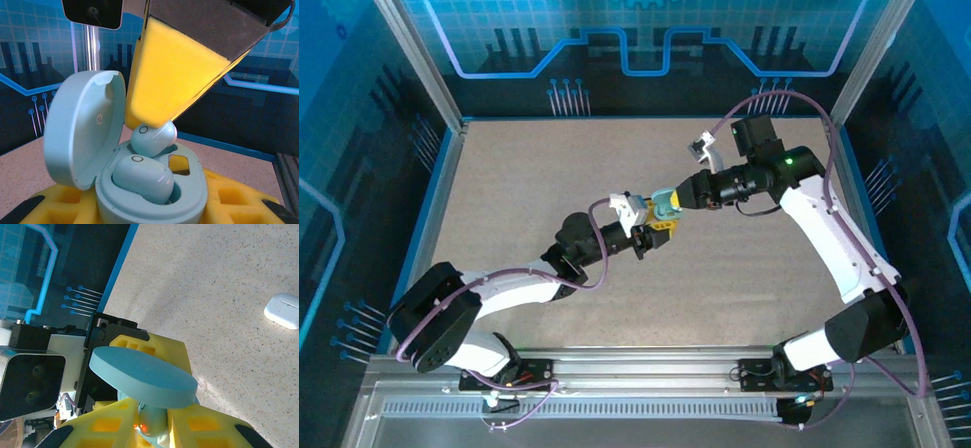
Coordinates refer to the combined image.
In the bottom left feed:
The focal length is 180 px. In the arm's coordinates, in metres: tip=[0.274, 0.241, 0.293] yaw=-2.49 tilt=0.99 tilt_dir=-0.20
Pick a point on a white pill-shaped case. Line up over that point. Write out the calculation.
White pill-shaped case: at (282, 310)
Where the gripper would land: (152, 405)
Error right in the picture ≈ 0.025 m
Error up in the picture ≈ 0.113 m
Picture right, in the arm's axes = (cos(yaw), sin(yaw)) = (cos(-2.49), sin(-2.49)) = (-0.795, -0.606)
Picture up, in the arm's axes = (-sin(yaw), cos(yaw)) = (0.606, -0.795)
Move = error right · picture right + error up · picture up = 0.025 · (-0.795, -0.606) + 0.113 · (0.606, -0.795) = (0.049, -0.105) m
New position = tip + move = (0.274, 0.241) + (0.049, -0.105) = (0.323, 0.136) m
Distance to move = √(0.049² + (-0.105)²) = 0.116 m
Already lined up (within 0.02 m)? 0.116 ≥ 0.02, so no
